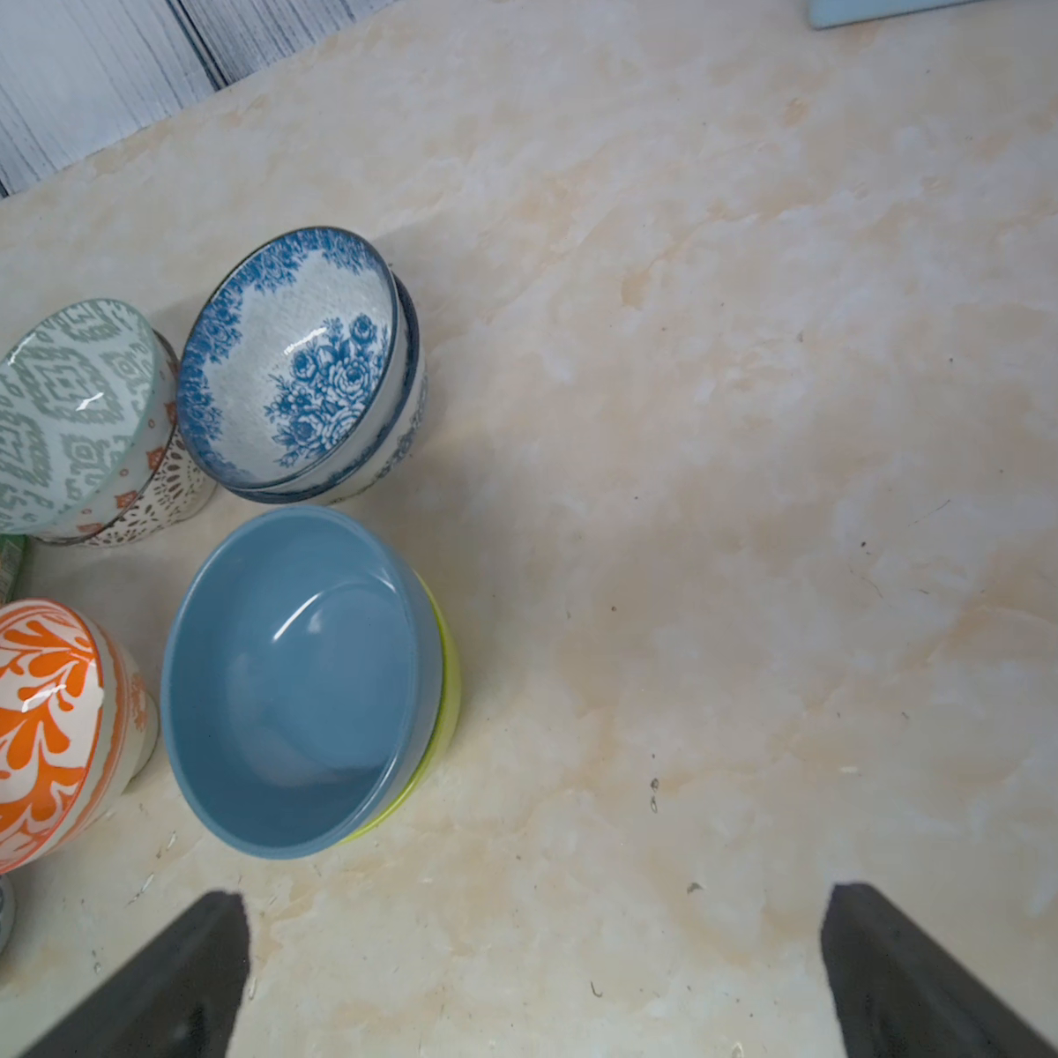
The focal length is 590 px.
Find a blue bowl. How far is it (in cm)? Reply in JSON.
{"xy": [291, 676], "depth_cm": 25.6}
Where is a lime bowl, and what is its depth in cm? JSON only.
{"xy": [448, 696], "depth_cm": 22.6}
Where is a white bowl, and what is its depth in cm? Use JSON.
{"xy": [157, 503], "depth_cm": 29.2}
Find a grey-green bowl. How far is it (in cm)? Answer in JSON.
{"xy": [64, 412], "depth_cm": 31.8}
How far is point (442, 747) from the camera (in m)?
0.22
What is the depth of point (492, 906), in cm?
23.8
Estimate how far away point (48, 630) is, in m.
0.28
